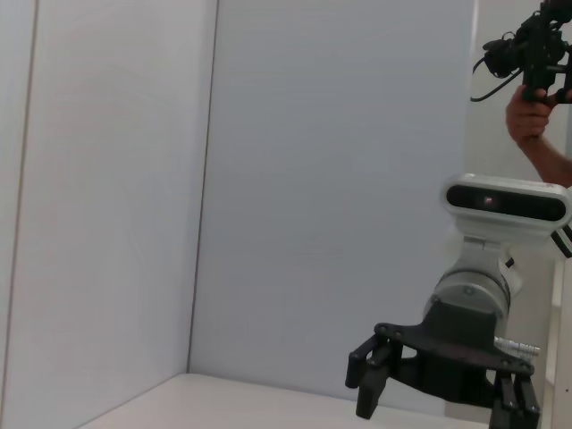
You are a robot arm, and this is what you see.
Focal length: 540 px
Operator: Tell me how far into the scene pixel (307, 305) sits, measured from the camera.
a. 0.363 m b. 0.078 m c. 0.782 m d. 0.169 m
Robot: c.
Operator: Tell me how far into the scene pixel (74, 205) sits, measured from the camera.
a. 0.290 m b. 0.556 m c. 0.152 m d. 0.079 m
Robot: b.
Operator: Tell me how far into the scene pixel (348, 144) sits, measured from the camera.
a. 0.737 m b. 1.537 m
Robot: a.
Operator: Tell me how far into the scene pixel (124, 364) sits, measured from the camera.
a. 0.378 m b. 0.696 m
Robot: b.
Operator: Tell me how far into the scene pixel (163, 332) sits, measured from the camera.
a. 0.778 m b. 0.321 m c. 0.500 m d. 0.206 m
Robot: a.
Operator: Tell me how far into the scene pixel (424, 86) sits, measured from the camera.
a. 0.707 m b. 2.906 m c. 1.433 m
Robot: a.
